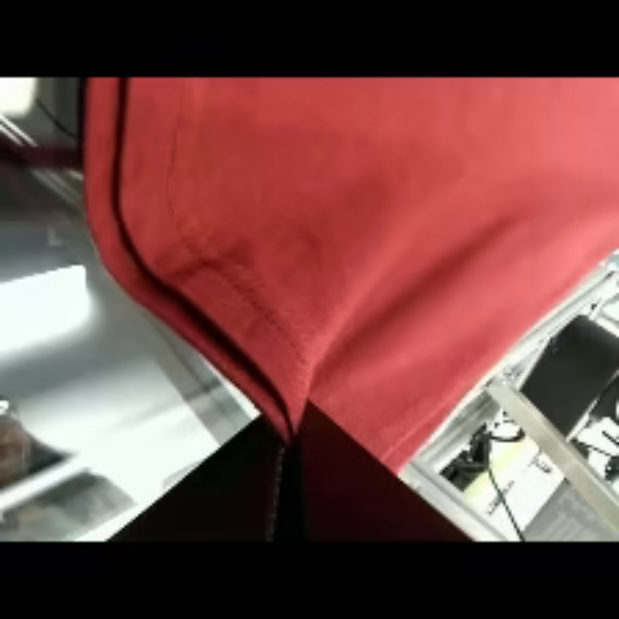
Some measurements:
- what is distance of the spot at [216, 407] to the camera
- About 34.0 cm.
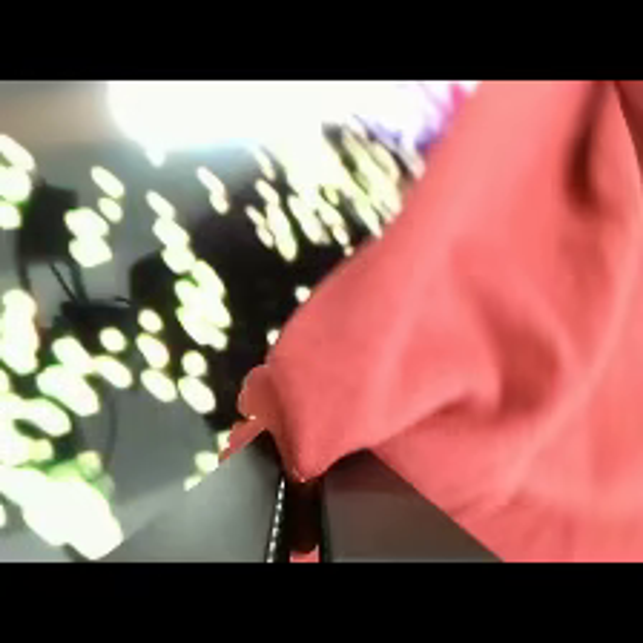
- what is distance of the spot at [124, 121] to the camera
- About 26.7 cm.
